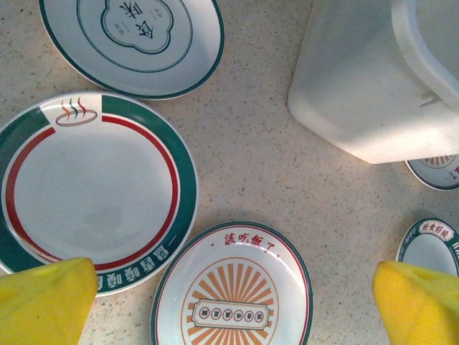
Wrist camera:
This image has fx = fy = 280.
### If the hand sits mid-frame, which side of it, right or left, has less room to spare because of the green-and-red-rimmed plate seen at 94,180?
left

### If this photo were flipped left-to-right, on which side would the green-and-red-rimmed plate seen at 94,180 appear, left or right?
right

